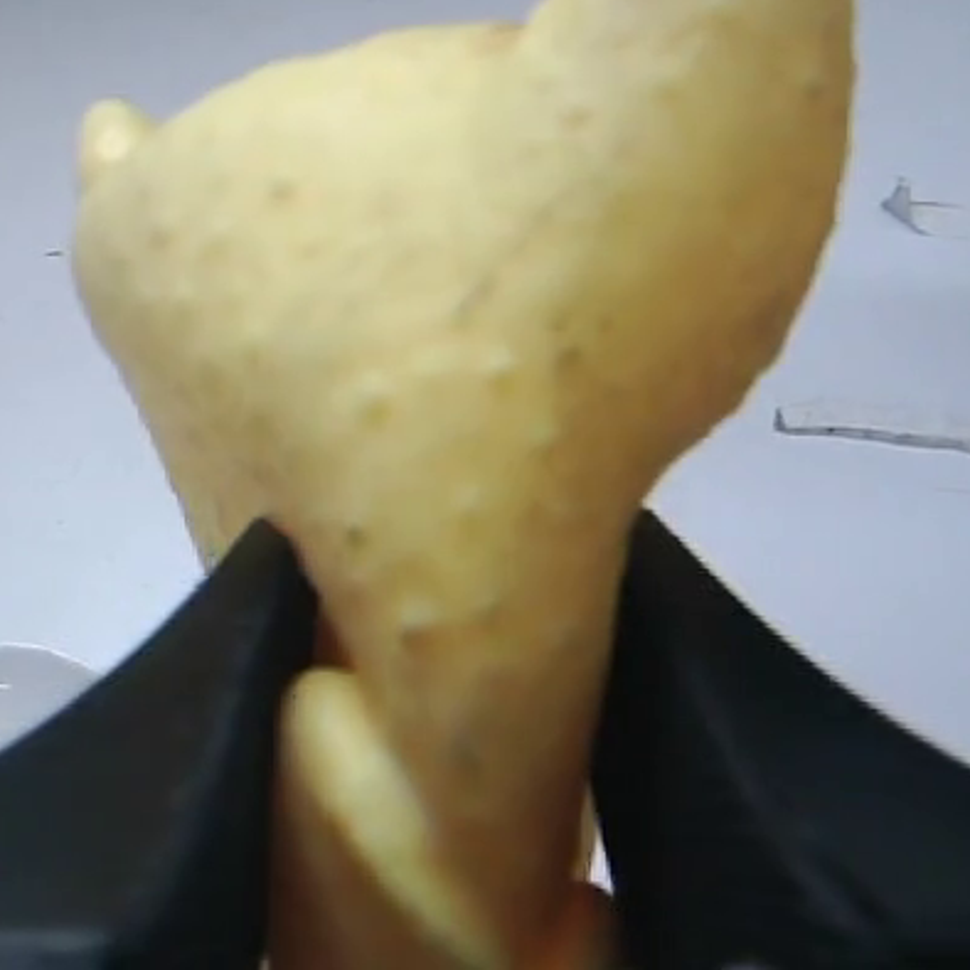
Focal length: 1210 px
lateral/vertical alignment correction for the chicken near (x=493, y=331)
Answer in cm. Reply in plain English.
You point straight at the chicken near (x=493, y=331) after moving 0.2 cm to the right and 3.8 cm up.
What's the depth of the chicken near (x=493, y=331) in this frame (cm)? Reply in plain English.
The distance between the lens and the chicken near (x=493, y=331) is 9.4 cm.
